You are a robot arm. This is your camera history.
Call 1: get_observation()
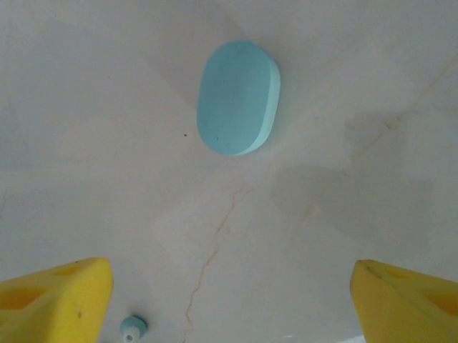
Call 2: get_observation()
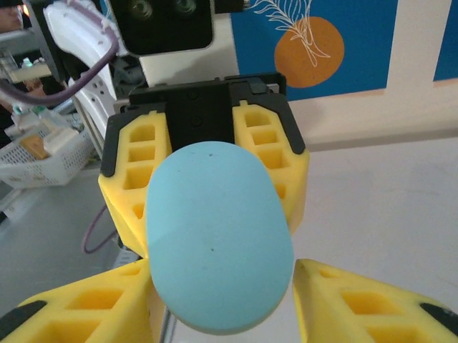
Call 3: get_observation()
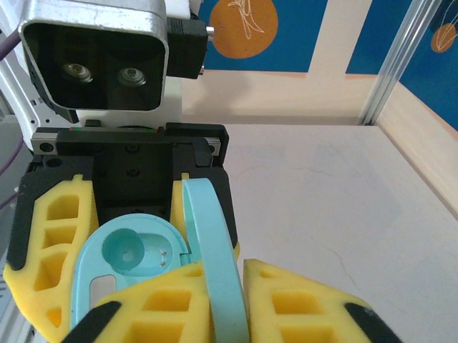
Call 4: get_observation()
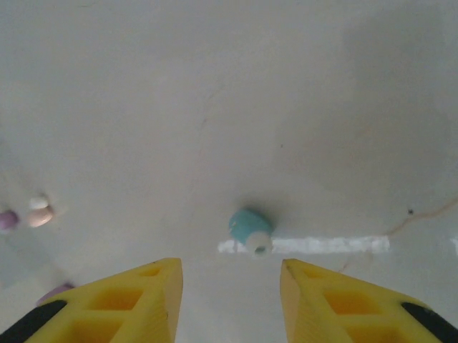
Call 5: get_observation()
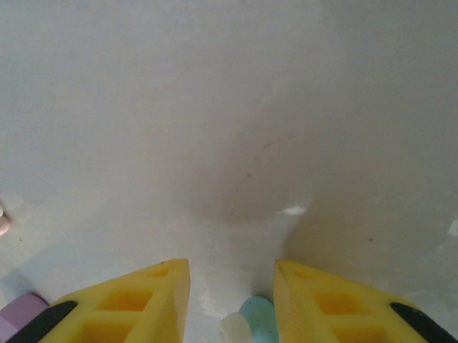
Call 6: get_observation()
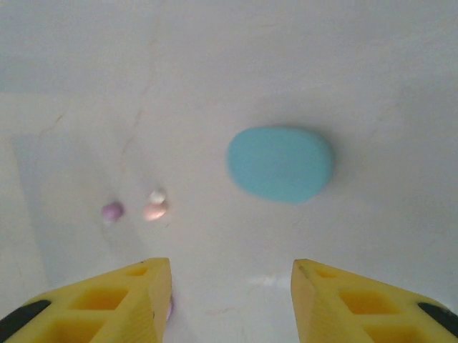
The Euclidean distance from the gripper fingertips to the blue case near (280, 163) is 7.4 cm.
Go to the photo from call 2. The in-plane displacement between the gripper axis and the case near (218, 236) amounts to 0.4 cm left and 2.5 cm up.
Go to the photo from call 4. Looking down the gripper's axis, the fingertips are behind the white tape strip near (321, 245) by 3.2 cm.
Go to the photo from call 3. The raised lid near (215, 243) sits 7.3 cm from the camera.
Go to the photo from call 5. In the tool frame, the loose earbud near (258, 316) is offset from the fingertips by 0.9 cm right, 1.7 cm down and 0.4 cm back.
